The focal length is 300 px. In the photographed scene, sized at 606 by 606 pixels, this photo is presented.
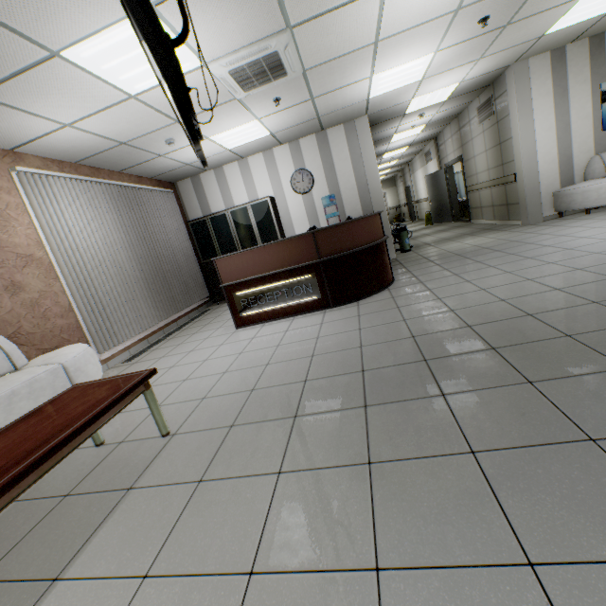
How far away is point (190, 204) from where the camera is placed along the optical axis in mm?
7973

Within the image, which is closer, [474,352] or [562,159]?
[474,352]

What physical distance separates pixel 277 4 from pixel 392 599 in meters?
4.25

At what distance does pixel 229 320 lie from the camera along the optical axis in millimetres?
5789

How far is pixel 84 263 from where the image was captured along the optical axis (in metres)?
4.72

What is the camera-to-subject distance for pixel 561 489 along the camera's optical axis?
3.92 ft

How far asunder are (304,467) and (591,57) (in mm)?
9140

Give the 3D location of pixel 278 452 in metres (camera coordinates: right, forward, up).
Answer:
(-0.15, 1.85, -0.91)

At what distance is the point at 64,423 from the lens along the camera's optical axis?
1775mm

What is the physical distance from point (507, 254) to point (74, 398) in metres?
5.85

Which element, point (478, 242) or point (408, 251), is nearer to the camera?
point (478, 242)

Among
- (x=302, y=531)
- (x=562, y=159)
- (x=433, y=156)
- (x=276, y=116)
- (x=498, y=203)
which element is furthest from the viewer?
(x=433, y=156)

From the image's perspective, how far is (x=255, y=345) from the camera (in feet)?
13.0

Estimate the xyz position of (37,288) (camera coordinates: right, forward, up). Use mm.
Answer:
(-3544, 4043, 196)

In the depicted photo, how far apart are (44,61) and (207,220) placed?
15.4 feet

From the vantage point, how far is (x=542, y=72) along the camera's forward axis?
614cm

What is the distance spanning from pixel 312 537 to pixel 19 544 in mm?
1716

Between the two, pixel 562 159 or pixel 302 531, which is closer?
pixel 302 531

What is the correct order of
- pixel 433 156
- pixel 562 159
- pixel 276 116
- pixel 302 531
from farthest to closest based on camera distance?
pixel 433 156, pixel 562 159, pixel 276 116, pixel 302 531

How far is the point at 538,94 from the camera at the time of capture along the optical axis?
6246mm

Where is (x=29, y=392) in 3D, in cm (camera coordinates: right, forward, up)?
(-260, 288, -85)

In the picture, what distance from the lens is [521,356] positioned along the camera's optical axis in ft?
6.94

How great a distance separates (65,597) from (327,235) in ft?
13.2
